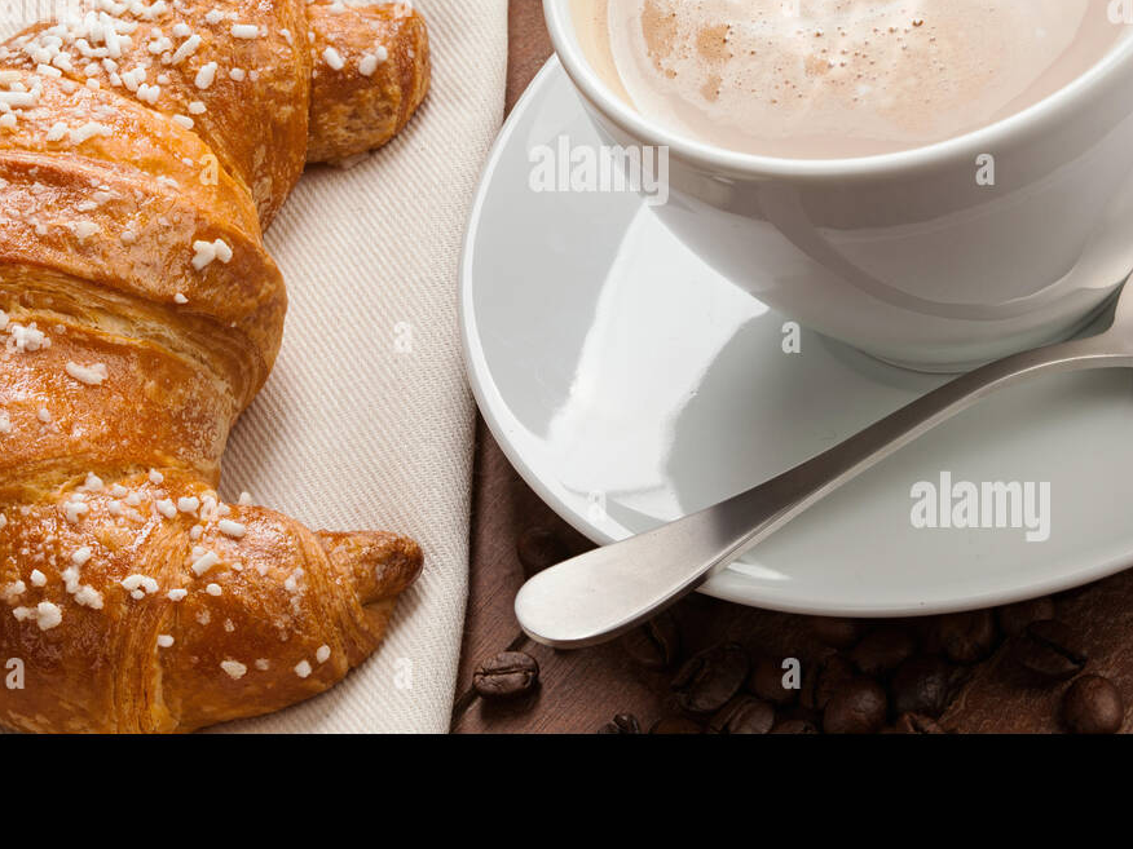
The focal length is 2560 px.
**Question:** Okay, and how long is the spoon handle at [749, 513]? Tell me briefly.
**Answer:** Around 8.6 centimeters, longest side.

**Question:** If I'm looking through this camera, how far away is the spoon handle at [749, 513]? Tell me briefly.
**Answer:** It's about 34.0 centimeters away.

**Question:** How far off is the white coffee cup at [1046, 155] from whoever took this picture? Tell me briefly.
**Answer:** 31.2 centimeters.

